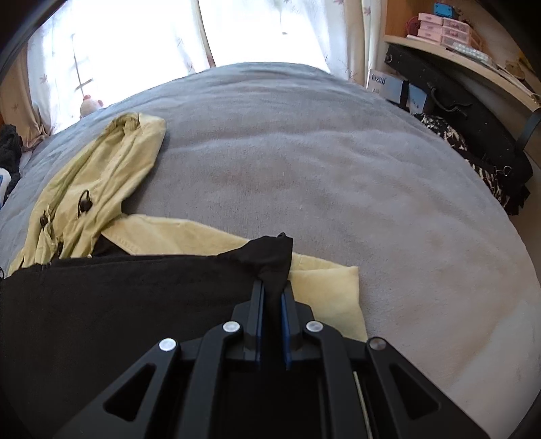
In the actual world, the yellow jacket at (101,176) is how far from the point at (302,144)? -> 27.5 centimeters
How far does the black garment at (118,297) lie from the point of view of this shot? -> 11.8 centimeters
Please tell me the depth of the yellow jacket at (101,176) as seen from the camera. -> 19.7 centimeters
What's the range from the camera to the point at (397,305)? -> 12.7 centimeters
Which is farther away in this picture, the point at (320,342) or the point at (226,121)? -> the point at (226,121)
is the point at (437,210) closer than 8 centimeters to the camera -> nope
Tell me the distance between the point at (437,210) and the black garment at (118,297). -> 32.2 centimeters
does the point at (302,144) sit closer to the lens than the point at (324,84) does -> yep
